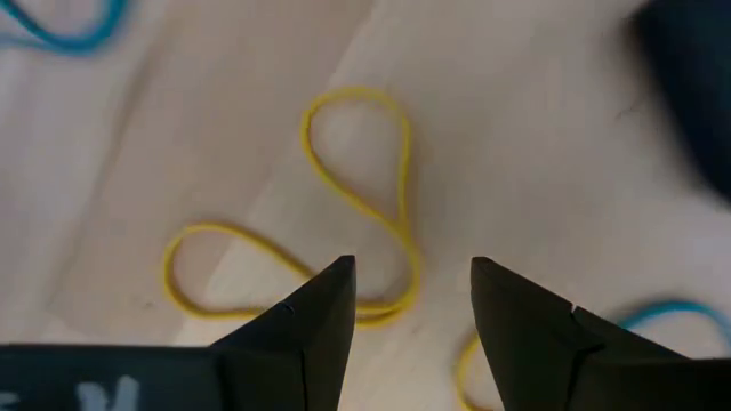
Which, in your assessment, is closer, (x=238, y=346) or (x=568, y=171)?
(x=238, y=346)

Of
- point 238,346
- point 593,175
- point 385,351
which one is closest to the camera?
point 238,346

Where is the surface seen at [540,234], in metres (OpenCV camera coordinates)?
(0.051, 0.007, 0.109)

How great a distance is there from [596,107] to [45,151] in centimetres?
16.7

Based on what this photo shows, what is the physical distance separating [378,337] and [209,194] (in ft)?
0.23

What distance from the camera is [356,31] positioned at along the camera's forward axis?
0.329 feet

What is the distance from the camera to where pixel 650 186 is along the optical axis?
0.338 feet

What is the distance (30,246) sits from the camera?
12.7 centimetres

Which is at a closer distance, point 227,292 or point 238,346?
point 238,346

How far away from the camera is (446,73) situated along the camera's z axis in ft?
0.33

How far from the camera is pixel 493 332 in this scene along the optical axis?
0.09 metres

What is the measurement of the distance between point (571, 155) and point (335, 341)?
81mm

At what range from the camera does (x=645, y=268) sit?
109 mm

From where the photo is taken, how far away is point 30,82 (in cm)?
11.3

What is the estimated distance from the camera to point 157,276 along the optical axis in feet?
0.41

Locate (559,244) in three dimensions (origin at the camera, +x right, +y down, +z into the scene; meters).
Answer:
(0.057, 0.011, 0.110)

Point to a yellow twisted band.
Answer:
(355, 206)
